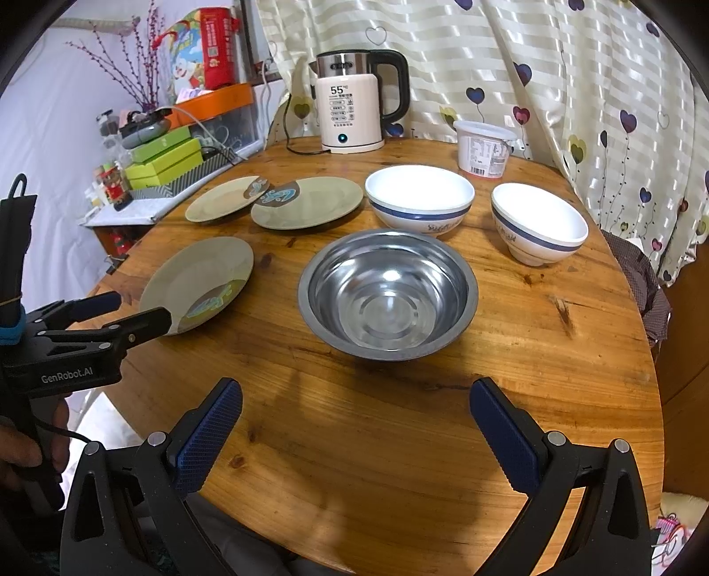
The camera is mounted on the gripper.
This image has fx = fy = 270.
Taking depth into account, what's the distance between the white plastic tub at 483,145 and the metal bowl at 382,294 (millimetres)?
About 337 millimetres.
How wide should I open the fingers to get around the metal bowl (millimetres)?
About 126 millimetres.
The kettle or the white plastic tub at 483,145, farther from camera?
The kettle.
What is the distance between the camera and the metal bowl (millimetres)?
About 230 millimetres.
